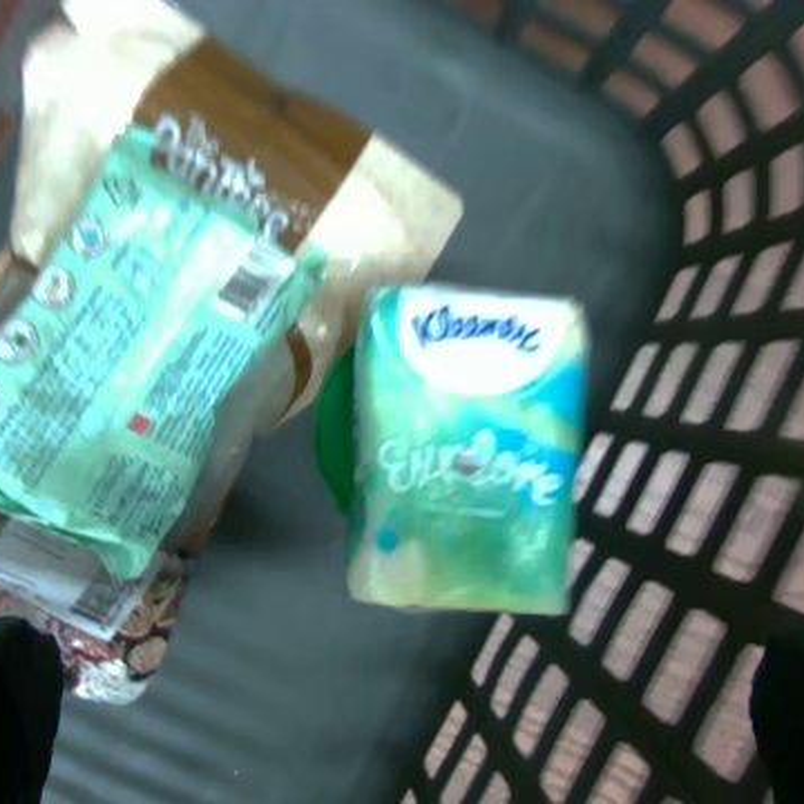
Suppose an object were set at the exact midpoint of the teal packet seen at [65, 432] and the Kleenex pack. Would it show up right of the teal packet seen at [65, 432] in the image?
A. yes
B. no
A
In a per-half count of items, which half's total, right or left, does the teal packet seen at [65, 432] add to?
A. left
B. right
A
